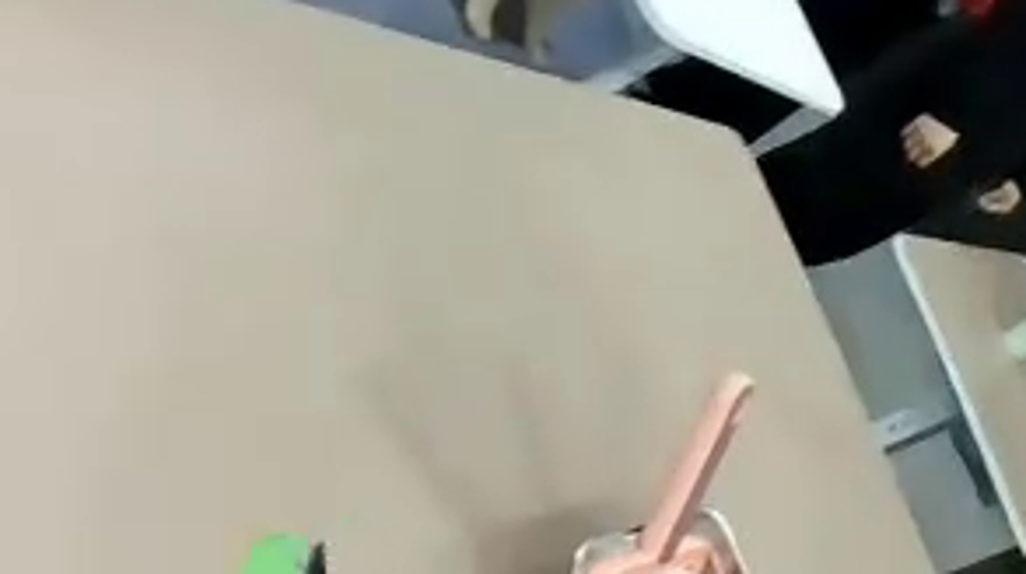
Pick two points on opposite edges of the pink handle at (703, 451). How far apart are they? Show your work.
Physical size ≈ 10.7 cm
Edges: (652, 559), (740, 375)
Apparent size = √((740 - 652)² + (559 - 375)²) = 204 px
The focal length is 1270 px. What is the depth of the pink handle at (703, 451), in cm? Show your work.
Distance = focal length × physical size / apparent size = 1270 × 10.7 / 204 = 66.6 cm
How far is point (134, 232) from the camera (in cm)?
52.7
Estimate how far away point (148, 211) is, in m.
0.539
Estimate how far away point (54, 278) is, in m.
0.477
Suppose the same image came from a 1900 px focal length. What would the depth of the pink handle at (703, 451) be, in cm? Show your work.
Distance = focal length × physical size / apparent size = 1900 × 10.7 / 204 = 99.7 cm
